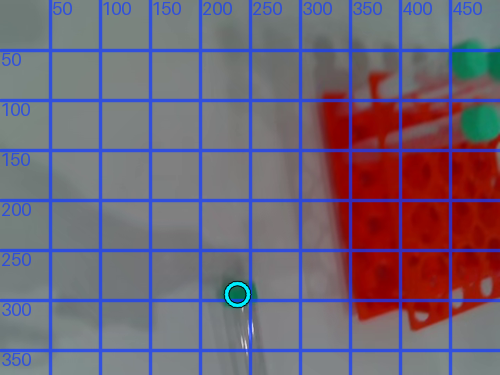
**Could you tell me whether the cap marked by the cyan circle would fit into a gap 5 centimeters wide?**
yes

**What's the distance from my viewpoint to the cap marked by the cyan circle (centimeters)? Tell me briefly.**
It's roughly 28 centimeters from the lens.

